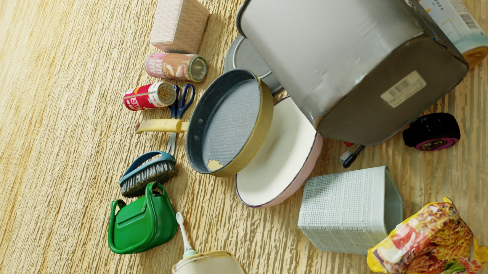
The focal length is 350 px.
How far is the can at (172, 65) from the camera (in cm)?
76.1
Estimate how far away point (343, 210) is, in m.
0.410
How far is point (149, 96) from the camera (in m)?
0.743
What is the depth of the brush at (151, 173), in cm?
71.9
